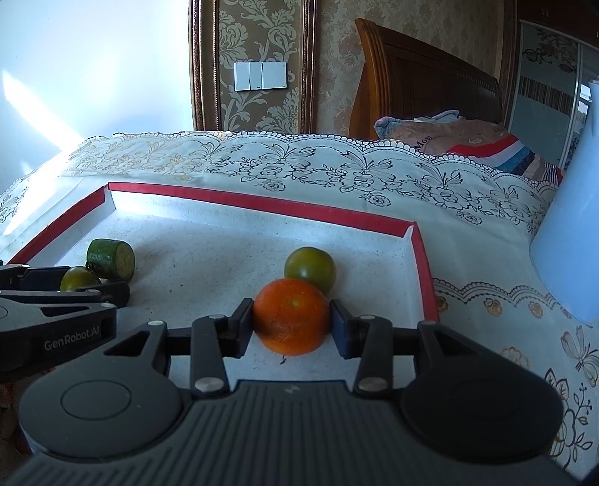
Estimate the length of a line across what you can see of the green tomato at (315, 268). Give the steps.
True span ~ 3.3 cm
Edge pixels: (288, 256), (335, 277)
Span in the image = sqrt((335 - 288)**2 + (277 - 256)**2) = 51 px
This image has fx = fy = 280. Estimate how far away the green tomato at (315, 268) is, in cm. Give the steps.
Depth = focal length * true span / span in the image = 280 * 3.3 / 51 = 18.1 cm
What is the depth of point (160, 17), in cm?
51.6
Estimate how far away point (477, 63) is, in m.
1.380
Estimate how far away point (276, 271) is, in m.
0.204
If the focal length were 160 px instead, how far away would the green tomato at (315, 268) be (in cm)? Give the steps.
Depth = focal length * true span / span in the image = 160 * 3.3 / 51 = 10.4 cm
